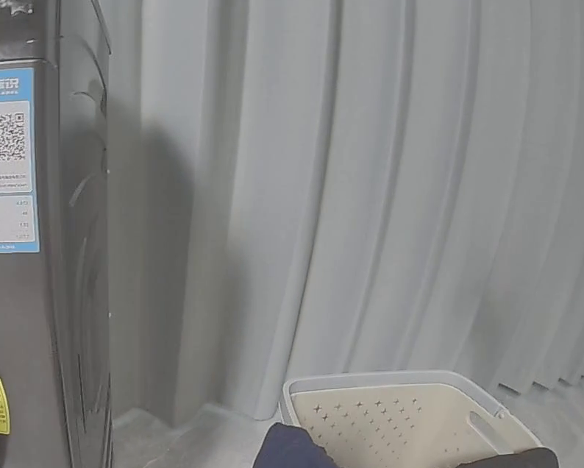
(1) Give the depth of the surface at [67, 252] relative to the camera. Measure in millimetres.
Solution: Somewhere near 236 millimetres.
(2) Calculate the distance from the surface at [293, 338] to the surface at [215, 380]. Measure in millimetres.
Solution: Around 247 millimetres.
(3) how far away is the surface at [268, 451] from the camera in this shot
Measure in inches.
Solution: It's roughly 17.4 inches from the lens.
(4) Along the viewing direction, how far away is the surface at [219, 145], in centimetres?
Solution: Roughly 76.8 centimetres from the viewpoint.
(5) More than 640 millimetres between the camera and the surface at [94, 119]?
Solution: No
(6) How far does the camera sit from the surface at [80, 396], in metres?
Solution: 0.276 metres or so.
